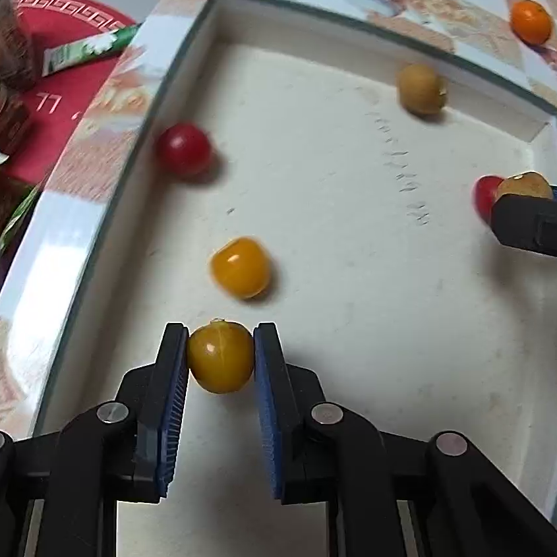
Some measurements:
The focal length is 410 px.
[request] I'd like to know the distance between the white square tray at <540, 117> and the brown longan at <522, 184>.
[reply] They're about 9.8 cm apart.
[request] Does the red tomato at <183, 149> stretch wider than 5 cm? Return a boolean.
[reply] False
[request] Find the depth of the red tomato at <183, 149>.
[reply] Estimated at 16.0 cm.
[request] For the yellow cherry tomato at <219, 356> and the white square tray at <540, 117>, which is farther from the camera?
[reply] The white square tray is further.
